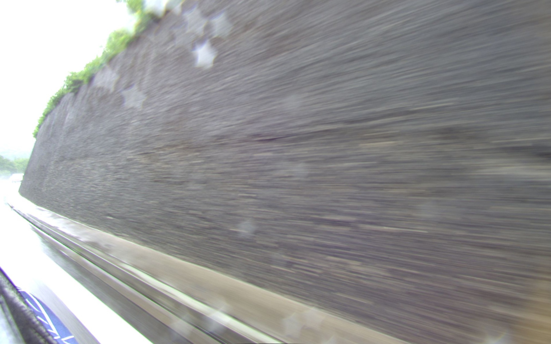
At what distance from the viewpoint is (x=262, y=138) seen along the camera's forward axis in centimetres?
400

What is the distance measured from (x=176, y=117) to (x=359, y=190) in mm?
4247

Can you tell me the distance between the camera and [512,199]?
6.72 ft

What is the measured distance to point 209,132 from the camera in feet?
15.9

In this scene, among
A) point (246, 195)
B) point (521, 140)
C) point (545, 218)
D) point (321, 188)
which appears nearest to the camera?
point (545, 218)

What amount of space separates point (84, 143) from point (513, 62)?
40.0 feet

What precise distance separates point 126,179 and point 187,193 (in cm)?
257

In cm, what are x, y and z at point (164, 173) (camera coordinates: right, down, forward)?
(-203, 5, 547)

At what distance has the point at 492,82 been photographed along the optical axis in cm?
222

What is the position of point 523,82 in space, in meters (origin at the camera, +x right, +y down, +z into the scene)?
(1.90, -0.65, 2.16)

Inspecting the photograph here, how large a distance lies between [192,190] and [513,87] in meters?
4.18

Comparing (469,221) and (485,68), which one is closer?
(469,221)

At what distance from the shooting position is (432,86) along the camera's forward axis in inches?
101

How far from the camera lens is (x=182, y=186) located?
498 centimetres

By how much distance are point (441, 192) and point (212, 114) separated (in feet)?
12.1

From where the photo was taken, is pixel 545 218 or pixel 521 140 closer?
pixel 545 218

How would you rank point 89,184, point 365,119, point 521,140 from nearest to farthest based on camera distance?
point 521,140, point 365,119, point 89,184

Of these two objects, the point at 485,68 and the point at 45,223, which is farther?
the point at 45,223

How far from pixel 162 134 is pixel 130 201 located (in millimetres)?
1553

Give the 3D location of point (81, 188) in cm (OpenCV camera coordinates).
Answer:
(-601, 53, 907)

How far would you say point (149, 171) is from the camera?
5989 mm

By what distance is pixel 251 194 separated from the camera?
12.4 feet

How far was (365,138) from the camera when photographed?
2870 millimetres
